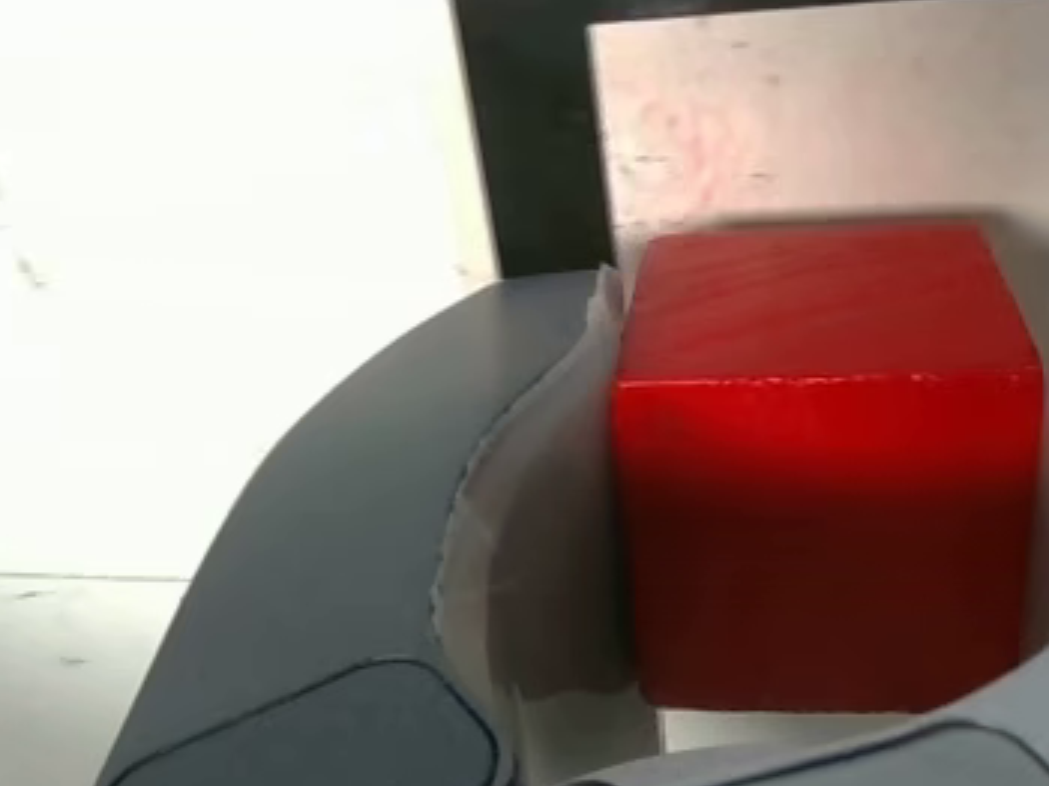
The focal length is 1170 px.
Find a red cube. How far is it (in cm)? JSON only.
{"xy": [825, 415], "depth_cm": 11.2}
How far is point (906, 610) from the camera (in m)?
0.119
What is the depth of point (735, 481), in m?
0.116
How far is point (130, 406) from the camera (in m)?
0.194
